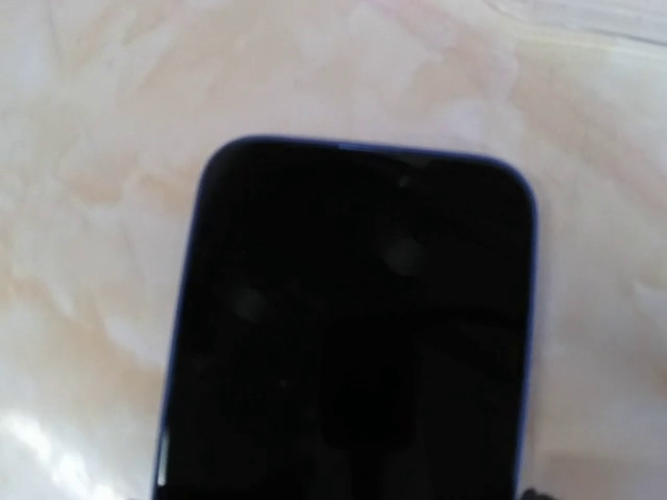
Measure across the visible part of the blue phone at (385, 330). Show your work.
Real size ≈ 7.3 cm
Edge pixels: (177, 314), (529, 342)
Apparent size = √((529 - 177)² + (342 - 314)²) = 353 px
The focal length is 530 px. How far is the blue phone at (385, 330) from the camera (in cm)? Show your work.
Depth = focal length × real size / apparent size = 530 × 7.3 / 353 = 11.0 cm
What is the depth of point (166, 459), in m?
0.10
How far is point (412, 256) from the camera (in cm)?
10.7
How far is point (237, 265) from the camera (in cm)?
10.7
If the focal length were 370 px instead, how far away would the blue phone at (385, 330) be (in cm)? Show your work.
Depth = focal length × real size / apparent size = 370 × 7.3 / 353 = 7.7 cm
